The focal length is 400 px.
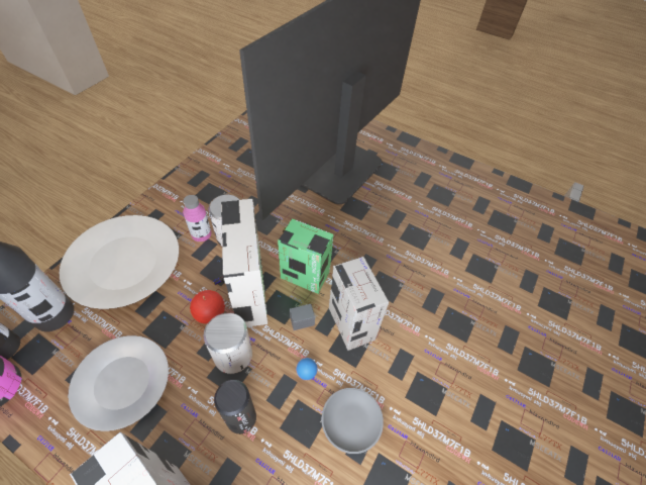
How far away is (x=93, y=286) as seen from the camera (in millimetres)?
853

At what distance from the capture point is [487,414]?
73.9 centimetres

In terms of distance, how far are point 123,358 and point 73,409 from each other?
4.39 inches

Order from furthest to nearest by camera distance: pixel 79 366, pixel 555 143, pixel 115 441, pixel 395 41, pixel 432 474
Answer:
1. pixel 555 143
2. pixel 395 41
3. pixel 79 366
4. pixel 432 474
5. pixel 115 441

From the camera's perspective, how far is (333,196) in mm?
1034

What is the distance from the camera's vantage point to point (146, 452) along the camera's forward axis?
20.19 inches

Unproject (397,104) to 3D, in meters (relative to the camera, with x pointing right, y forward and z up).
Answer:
(0.437, 2.376, 0.812)

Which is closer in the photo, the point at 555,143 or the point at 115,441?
the point at 115,441

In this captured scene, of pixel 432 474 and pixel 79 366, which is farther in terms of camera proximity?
pixel 79 366

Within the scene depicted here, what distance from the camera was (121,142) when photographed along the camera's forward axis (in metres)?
2.069

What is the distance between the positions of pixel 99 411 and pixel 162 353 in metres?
0.135

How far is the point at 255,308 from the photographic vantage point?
30.12 inches

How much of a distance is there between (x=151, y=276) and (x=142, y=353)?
17.4 centimetres

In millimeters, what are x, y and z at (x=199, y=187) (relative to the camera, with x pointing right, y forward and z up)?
(-321, 1046, 143)

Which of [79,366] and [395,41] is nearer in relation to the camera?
[79,366]

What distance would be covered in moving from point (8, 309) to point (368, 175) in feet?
2.849

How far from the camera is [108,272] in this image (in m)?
0.878

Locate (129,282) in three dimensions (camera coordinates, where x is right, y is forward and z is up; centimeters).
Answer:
(-41.5, 86.5, -8.6)

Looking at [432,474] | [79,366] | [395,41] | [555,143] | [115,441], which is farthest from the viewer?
[555,143]

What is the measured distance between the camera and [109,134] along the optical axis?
82.77 inches

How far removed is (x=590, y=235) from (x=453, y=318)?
458 millimetres

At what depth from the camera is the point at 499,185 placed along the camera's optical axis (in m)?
1.100

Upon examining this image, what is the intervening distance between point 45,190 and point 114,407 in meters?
1.549
